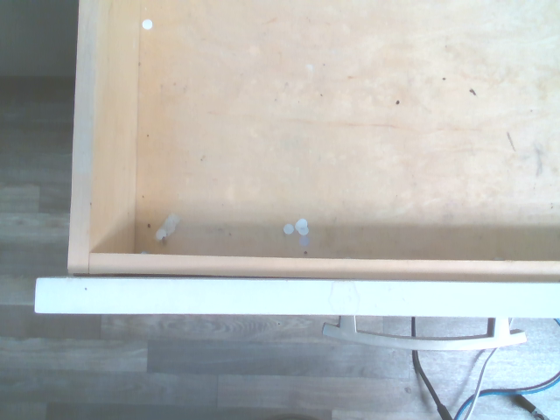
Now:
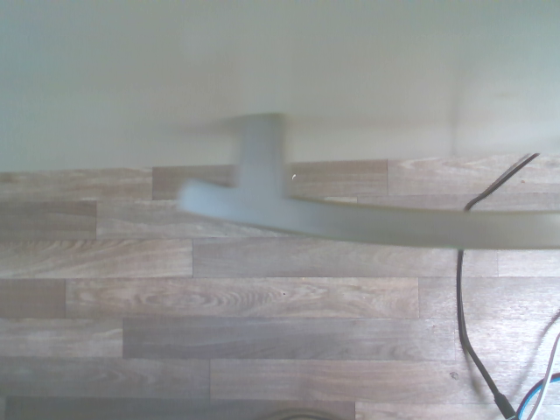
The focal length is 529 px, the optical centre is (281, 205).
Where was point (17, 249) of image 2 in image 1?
hidden
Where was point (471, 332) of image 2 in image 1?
[421, 356]
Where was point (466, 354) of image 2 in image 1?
[417, 374]
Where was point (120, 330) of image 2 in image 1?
[145, 349]
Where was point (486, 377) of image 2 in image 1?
[432, 392]
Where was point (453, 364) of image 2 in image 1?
[407, 381]
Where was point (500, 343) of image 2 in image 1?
[443, 366]
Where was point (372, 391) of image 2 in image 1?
[345, 402]
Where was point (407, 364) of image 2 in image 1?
[372, 381]
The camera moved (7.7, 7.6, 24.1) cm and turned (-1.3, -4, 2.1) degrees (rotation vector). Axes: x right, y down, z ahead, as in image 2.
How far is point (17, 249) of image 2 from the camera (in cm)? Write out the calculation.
In image 1: hidden, so can't triangulate
Depth: about 92.3 cm
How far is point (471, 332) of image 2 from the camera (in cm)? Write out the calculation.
In image 1: (421, 356)
Lens distortion: small
With the camera's turn undone = (421, 356) rotated by (1.3, 4, -2.1) degrees = (466, 340)
Disparity in y = 340 - 332 = 8 px, too small to triangulate
Depth: about 84.2 cm
